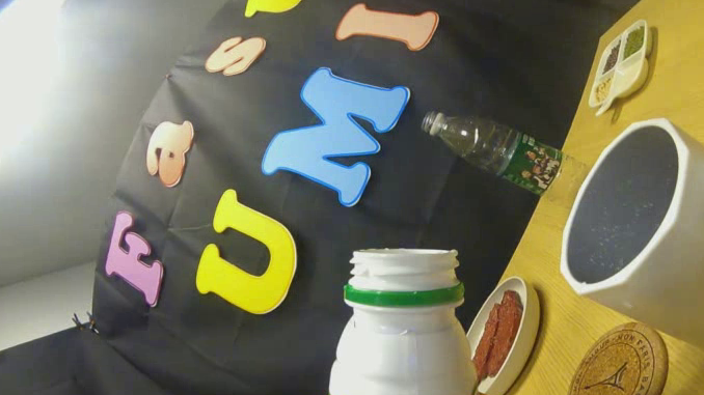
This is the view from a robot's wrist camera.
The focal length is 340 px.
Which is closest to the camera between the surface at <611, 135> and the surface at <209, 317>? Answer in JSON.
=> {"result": "surface at <611, 135>"}
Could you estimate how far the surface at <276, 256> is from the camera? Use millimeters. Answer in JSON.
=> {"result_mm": 823}
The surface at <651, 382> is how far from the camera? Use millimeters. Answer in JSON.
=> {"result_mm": 90}
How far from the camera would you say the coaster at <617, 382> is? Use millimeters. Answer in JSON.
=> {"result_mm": 117}
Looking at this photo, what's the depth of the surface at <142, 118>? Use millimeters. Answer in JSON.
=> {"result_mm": 1079}
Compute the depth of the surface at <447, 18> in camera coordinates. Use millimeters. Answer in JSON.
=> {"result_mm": 750}
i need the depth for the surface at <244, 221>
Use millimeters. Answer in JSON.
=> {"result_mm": 864}
